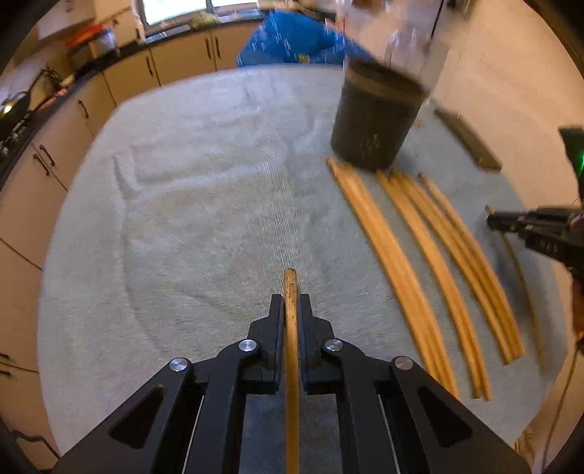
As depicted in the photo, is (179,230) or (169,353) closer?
(169,353)

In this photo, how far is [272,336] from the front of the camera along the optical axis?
0.284 feet

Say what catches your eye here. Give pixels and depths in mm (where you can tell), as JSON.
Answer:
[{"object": "wooden chopstick", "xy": [291, 288]}, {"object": "blue bag", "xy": [292, 37]}, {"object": "dark perforated holder cup", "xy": [376, 120], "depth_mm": 164}]

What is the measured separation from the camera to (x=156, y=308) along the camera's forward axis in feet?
0.46

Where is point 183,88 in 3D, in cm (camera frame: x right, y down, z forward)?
(-21.0, -30.3, 32.4)

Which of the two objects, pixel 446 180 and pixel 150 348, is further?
pixel 446 180

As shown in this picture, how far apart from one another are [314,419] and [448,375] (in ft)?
0.35

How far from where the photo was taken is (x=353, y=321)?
0.15 metres

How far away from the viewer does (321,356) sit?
0.08 metres

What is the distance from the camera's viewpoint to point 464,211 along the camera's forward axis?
20.3 centimetres

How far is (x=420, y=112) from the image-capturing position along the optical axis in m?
0.31

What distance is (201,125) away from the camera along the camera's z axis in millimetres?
252

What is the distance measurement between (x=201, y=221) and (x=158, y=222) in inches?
1.72

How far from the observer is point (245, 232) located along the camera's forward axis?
0.18 metres

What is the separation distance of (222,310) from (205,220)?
0.257ft

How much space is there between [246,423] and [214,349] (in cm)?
5.7

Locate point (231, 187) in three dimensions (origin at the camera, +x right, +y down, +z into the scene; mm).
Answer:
(-55, -51, 198)

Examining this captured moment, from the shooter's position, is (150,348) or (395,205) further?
(395,205)
